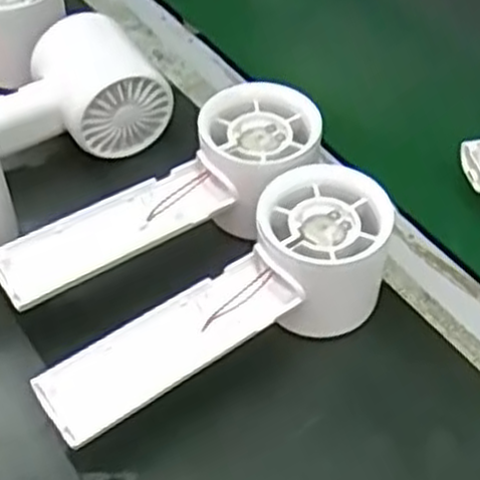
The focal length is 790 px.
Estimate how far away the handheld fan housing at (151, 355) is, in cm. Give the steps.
Opposite edges: (71, 449), (385, 191)
Actual span ≈ 17.1 cm
Apparent span = √((385 - 71)² + (449 - 191)²) = 406 px
Depth = focal length · actual span / apparent span = 790 · 17.1 / 406 = 33.3 cm
